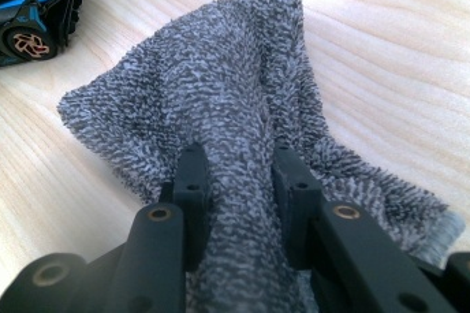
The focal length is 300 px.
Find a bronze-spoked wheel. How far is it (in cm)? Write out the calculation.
Position in the image: (30, 43)
Endpoints: (7, 43), (53, 43)
Span in pixels = 53 − 7 = 46 px
Physical span ≈ 2.3 cm
Depth = focal length × physical span ÷ span in pixels = 300 × 2.3 ÷ 46 = 15.0 cm
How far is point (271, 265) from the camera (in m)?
0.071
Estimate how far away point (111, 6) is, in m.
0.174
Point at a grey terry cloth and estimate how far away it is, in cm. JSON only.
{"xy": [212, 85], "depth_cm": 9.7}
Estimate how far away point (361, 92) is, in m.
0.125
